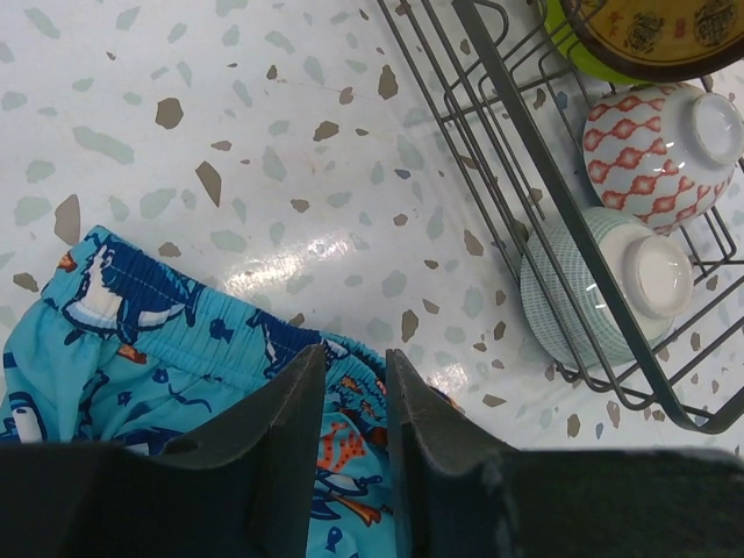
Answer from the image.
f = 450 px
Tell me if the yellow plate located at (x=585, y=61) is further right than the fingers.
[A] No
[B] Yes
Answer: [B]
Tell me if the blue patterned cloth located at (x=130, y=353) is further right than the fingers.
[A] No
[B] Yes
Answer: [A]
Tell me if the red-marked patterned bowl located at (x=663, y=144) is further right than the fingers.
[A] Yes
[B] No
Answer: [A]
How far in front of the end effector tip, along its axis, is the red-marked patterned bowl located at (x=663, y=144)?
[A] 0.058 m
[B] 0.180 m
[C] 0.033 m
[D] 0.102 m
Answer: [B]
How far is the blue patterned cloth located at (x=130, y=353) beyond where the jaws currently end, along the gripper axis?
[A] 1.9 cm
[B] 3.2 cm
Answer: [B]
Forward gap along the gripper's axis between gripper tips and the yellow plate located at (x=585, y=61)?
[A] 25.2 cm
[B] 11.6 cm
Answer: [A]
